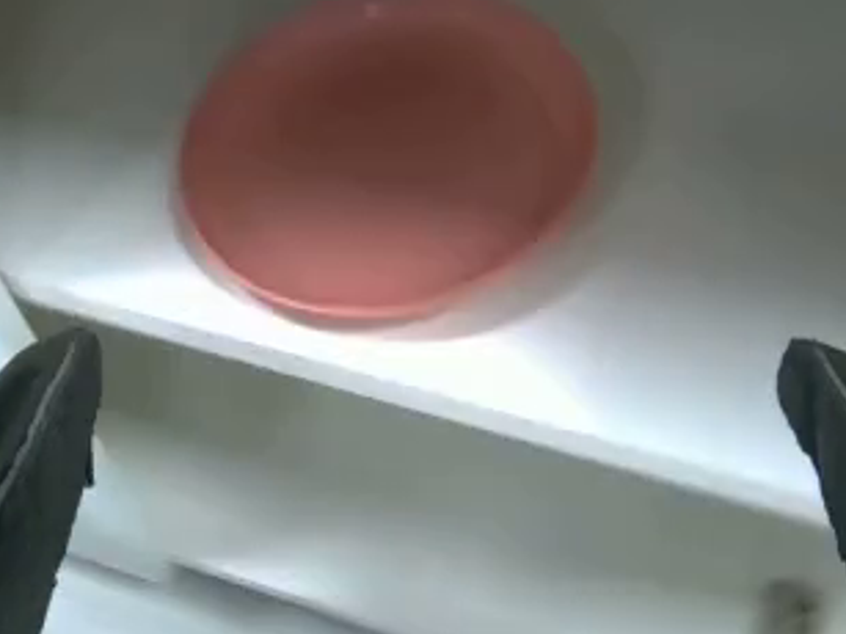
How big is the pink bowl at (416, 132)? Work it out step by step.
Actual size ≈ 16.9 cm
Edge pixels: (210, 253), (562, 48)
Size in the image = sqrt((562 - 210)^2 + (253 - 48)^2) = 407 px
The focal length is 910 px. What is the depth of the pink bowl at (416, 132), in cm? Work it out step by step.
Depth = focal length * actual size / size in the image = 910 * 16.9 / 407 = 37.8 cm
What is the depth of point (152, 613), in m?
0.731
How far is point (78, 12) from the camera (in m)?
0.467
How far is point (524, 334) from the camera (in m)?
0.354
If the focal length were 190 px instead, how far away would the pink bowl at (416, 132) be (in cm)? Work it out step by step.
Depth = focal length * actual size / size in the image = 190 * 16.9 / 407 = 7.9 cm
